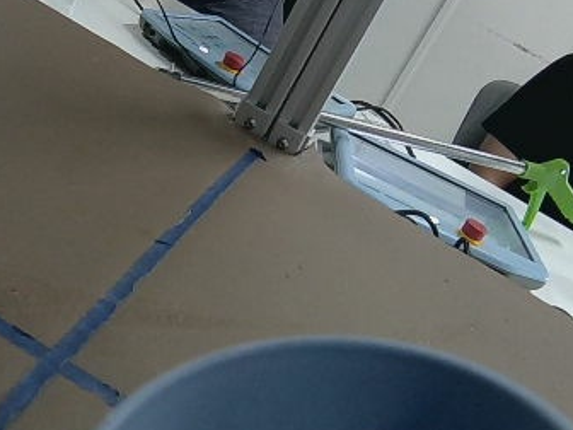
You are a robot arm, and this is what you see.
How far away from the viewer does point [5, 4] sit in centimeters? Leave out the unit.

66

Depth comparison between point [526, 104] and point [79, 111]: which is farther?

point [526, 104]

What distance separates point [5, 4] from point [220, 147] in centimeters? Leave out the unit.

23

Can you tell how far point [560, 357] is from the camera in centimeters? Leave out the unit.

61

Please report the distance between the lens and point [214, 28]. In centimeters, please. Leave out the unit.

122

